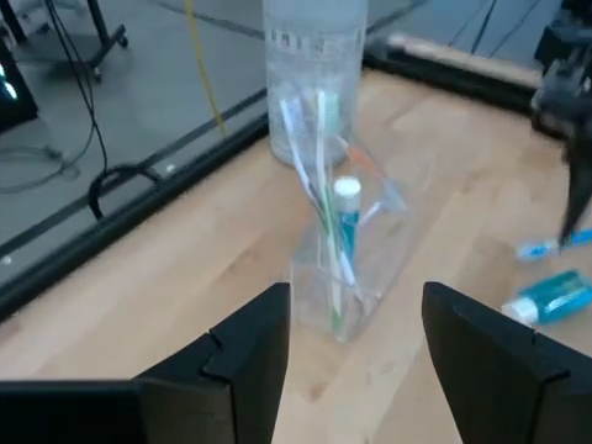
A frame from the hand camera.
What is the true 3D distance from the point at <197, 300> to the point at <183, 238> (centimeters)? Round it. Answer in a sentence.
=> The estimated distance from the point at <183, 238> to the point at <197, 300> is 8 centimeters.
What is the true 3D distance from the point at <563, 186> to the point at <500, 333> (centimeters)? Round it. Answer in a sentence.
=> The estimated distance from the point at <500, 333> to the point at <563, 186> is 49 centimeters.
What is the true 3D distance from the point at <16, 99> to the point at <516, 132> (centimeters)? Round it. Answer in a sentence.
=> The estimated distance from the point at <516, 132> to the point at <16, 99> is 239 centimeters.
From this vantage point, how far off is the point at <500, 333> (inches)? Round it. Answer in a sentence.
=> The distance between the lens and the point at <500, 333> is 3 inches.
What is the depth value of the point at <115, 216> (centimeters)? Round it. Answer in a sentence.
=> Measured from the camera, the point at <115, 216> is 41 centimeters away.
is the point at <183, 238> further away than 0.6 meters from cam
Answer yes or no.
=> No
